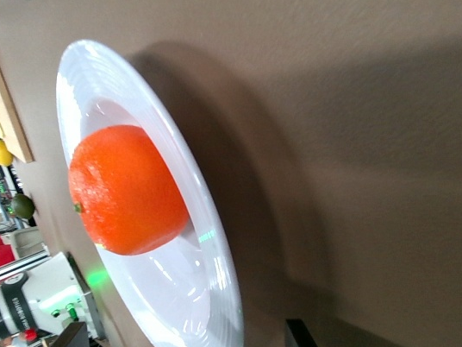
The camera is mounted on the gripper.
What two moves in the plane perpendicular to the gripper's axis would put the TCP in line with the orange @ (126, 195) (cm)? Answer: 3.1 centimeters to the left and 6.3 centimeters up
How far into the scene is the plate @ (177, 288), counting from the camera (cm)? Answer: 23.9 centimeters
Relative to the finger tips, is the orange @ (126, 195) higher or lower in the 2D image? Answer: higher
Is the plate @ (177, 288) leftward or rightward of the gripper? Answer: left
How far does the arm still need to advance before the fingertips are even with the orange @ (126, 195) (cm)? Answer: 1.1 centimeters
